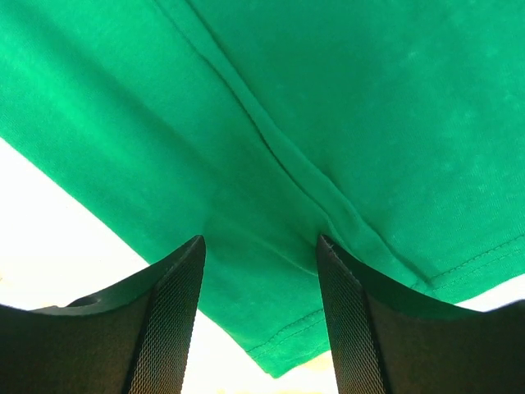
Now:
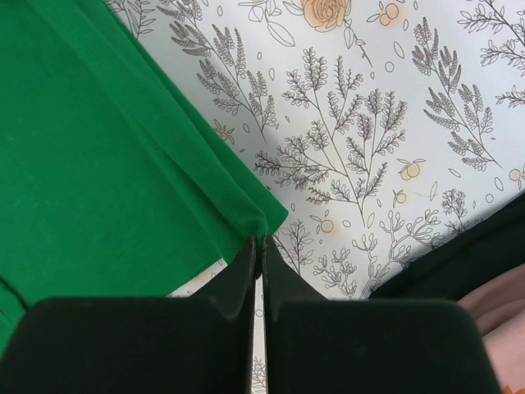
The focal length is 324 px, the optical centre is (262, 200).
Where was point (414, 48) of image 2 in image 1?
out of view
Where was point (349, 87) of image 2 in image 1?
out of view
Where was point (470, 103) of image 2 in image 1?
out of view
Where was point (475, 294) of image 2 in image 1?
out of view
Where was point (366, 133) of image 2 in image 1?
out of view
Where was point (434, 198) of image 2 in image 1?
out of view
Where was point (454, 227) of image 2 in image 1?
out of view
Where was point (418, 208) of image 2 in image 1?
out of view
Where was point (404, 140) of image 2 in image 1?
out of view
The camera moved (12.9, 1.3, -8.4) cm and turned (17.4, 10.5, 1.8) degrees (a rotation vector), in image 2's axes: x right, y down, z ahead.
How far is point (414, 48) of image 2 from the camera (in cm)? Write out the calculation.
Match in image 1: out of view, so can't triangulate
Depth by eye: about 20.1 cm
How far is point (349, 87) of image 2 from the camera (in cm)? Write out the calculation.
Match in image 1: out of view, so can't triangulate
Depth by eye: about 20.5 cm
